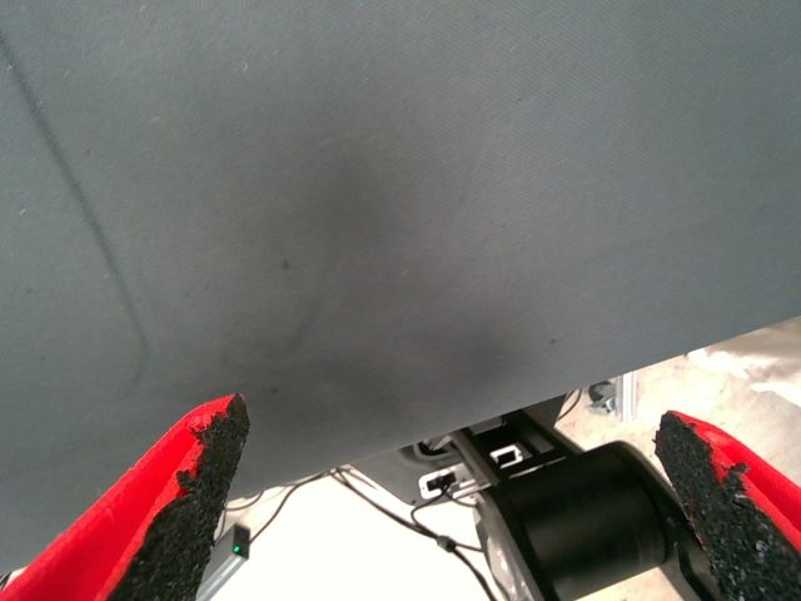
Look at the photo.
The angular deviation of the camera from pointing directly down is 25°.
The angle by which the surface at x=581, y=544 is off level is 40°.
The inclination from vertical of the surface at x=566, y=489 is 4°.
